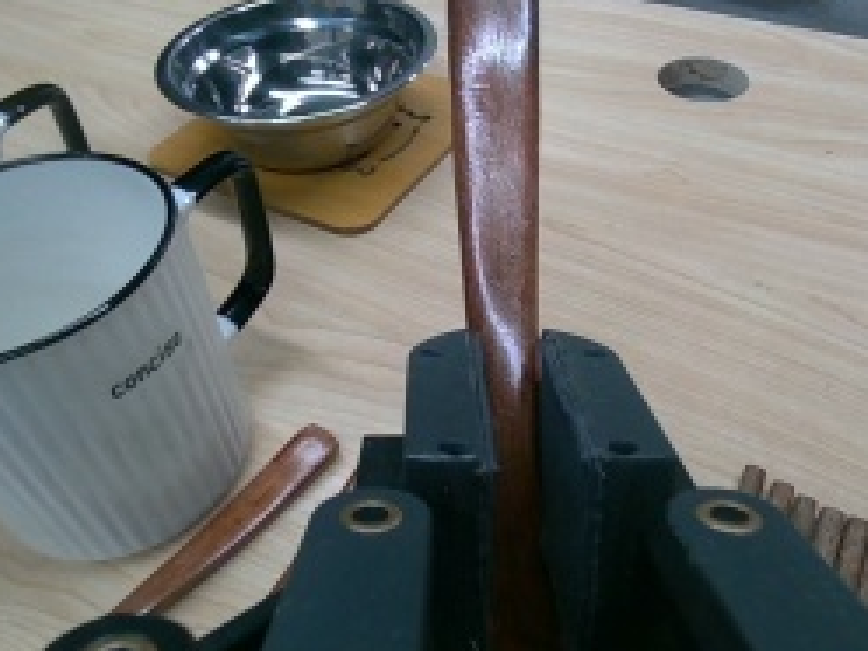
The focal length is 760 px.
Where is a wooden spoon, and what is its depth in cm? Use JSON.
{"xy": [211, 547], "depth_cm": 23.4}
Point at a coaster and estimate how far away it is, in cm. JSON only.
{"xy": [337, 197], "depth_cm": 35.9}
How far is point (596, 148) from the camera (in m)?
0.381
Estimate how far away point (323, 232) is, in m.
0.348
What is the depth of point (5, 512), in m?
0.216
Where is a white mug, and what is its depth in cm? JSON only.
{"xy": [19, 302], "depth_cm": 24.2}
